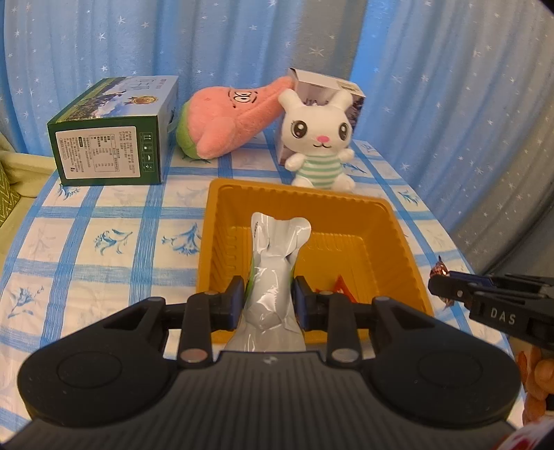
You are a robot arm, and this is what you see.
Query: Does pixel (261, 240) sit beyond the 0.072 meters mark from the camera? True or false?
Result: True.
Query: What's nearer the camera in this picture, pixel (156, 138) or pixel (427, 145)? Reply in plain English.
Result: Pixel (156, 138) is closer.
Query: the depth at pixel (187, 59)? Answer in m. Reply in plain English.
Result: I'd estimate 0.589 meters.
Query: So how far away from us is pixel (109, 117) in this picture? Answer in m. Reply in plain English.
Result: 0.313 meters.
